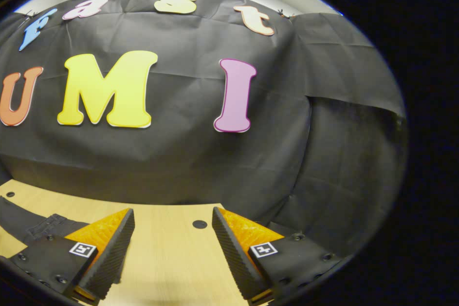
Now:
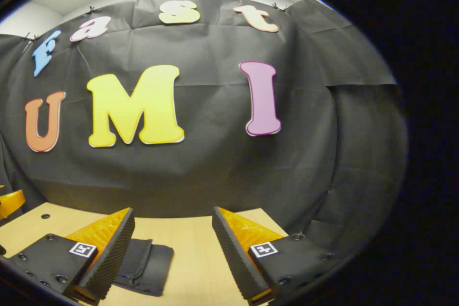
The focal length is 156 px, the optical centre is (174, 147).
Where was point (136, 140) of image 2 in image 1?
[103, 121]
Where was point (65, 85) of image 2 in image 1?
[45, 61]
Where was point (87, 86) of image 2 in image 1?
[65, 64]
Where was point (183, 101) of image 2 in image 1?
[156, 89]
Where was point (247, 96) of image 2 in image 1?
[220, 92]
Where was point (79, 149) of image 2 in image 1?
[47, 125]
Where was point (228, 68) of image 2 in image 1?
[208, 62]
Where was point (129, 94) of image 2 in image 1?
[104, 75]
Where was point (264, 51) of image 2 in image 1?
[250, 52]
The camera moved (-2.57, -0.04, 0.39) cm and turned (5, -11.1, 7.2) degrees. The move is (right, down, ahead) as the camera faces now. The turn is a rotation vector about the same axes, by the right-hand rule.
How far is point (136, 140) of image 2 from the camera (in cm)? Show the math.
In image 1: (103, 121)
Lens distortion: too large to triangulate
Estimated depth ~ 63.5 cm
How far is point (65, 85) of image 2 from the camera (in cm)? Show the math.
In image 1: (45, 61)
Lens distortion: too large to triangulate
Estimated depth ~ 55.8 cm
